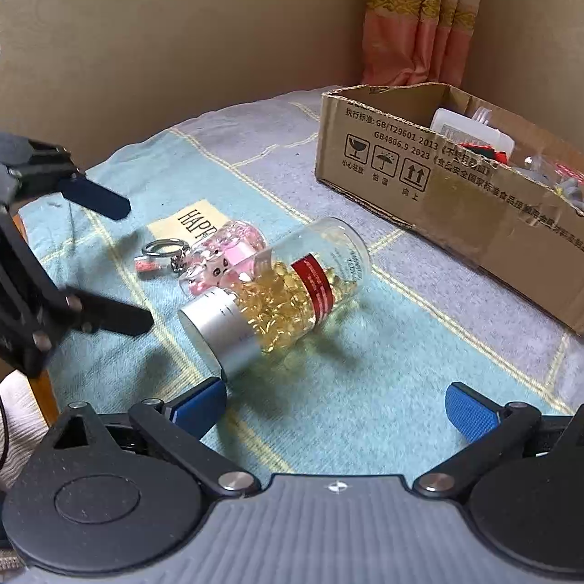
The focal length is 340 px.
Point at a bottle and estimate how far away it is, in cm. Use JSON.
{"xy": [281, 292], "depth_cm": 15.0}
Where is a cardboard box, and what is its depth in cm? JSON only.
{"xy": [502, 221], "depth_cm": 19.5}
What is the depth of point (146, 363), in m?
0.153
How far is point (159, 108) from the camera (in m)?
0.469
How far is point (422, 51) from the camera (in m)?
0.559
